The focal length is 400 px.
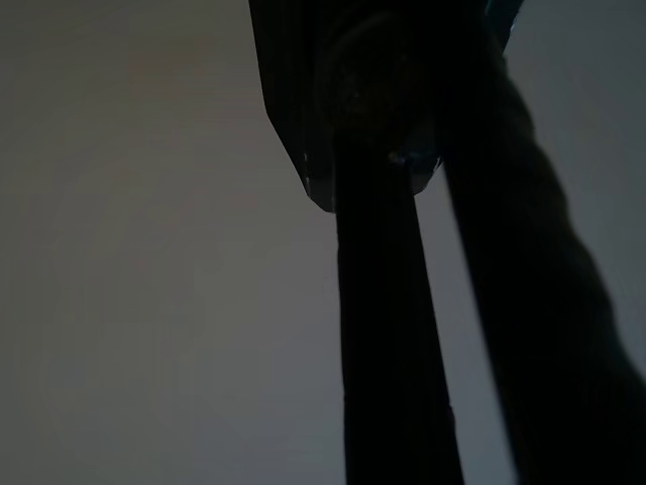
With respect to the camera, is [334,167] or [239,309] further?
[239,309]

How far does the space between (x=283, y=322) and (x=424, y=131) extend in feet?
1.279

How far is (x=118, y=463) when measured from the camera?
1.265ft

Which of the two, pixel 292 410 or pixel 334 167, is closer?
pixel 334 167

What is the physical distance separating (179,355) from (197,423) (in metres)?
0.072

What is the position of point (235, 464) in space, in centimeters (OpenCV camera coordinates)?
(-8.7, 20.9, 38.7)

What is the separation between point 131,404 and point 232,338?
0.119 meters

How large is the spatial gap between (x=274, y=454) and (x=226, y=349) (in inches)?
4.51

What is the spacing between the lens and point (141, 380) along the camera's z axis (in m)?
0.413

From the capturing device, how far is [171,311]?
0.438 m

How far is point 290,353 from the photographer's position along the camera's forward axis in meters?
0.425

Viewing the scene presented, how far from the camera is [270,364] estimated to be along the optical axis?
421 mm

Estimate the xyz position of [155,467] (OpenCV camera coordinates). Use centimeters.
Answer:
(-16.4, 21.1, 38.5)

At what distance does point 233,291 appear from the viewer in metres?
0.446

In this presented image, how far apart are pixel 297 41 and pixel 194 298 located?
0.411 meters

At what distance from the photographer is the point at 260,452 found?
0.391 m

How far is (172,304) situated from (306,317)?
14.9cm

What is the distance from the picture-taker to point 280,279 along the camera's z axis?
0.451 m

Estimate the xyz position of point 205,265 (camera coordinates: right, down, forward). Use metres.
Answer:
(-0.136, 0.018, 0.455)

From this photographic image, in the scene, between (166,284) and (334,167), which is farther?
(166,284)

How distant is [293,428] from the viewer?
399 mm
